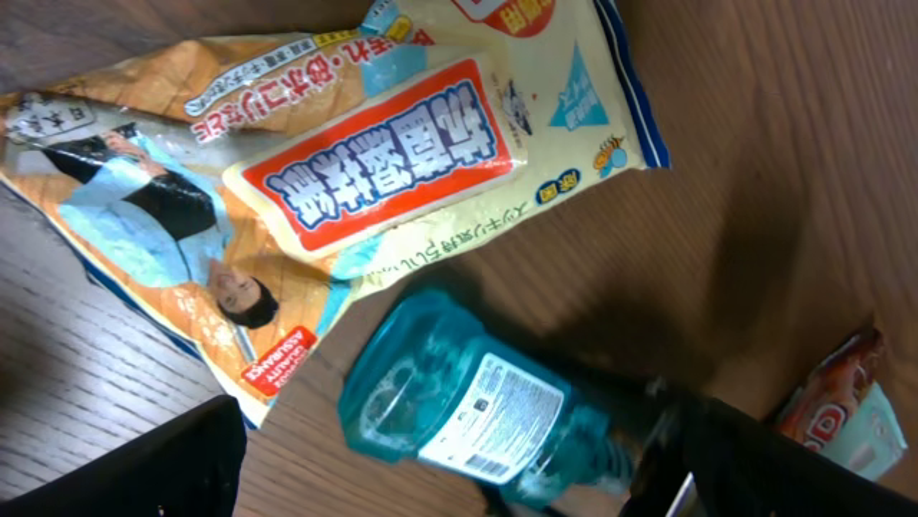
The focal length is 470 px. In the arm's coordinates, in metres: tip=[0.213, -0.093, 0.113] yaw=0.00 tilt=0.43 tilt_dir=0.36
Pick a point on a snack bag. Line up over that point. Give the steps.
Snack bag: at (836, 418)
Where the gripper would land: (362, 276)
Gap right in the picture ≈ 0.353 m
Gap up in the picture ≈ -0.159 m
Picture right, in the arm's axes = (cos(yaw), sin(yaw)) = (cos(0.00), sin(0.00)) = (1.000, 0.000)
Picture up, in the arm's axes = (-sin(yaw), cos(yaw)) = (0.000, 1.000)
Move = gap right · picture right + gap up · picture up = 0.353 · (1.000, 0.000) + (-0.159) · (0.000, 1.000) = (0.353, -0.159) m
New position = tip + move = (0.213, -0.093) + (0.353, -0.159) = (0.566, -0.252) m
Length of the move = √(0.353² + (-0.159)²) = 0.387 m
Lined up before moving (within 0.02 m)? 0.387 ≥ 0.02, so no
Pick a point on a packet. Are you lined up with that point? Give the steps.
Packet: at (256, 171)
Where the gripper would land: (362, 276)
Gap right in the picture ≈ -0.033 m
Gap up in the picture ≈ 0.042 m
Picture right, in the arm's axes = (cos(yaw), sin(yaw)) = (cos(0.00), sin(0.00)) = (1.000, 0.000)
Picture up, in the arm's axes = (-sin(yaw), cos(yaw)) = (0.000, 1.000)
Move = gap right · picture right + gap up · picture up = -0.033 · (1.000, 0.000) + 0.042 · (0.000, 1.000) = (-0.033, 0.042) m
New position = tip + move = (0.213, -0.093) + (-0.033, 0.042) = (0.180, -0.051) m
Length of the move = √((-0.033)² + 0.042²) = 0.053 m
Lined up (within 0.02 m)? 0.053 ≥ 0.02, so no
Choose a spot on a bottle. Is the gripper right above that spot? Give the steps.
Bottle: at (451, 404)
Where the gripper would land: (362, 276)
Gap right in the picture ≈ 0.035 m
Gap up in the picture ≈ -0.063 m
Picture right, in the arm's axes = (cos(yaw), sin(yaw)) = (cos(0.00), sin(0.00)) = (1.000, 0.000)
Picture up, in the arm's axes = (-sin(yaw), cos(yaw)) = (0.000, 1.000)
Move = gap right · picture right + gap up · picture up = 0.035 · (1.000, 0.000) + (-0.063) · (0.000, 1.000) = (0.035, -0.063) m
New position = tip + move = (0.213, -0.093) + (0.035, -0.063) = (0.248, -0.156) m
Length of the move = √(0.035² + (-0.063)²) = 0.072 m
Lined up (within 0.02 m)? 0.072 ≥ 0.02, so no
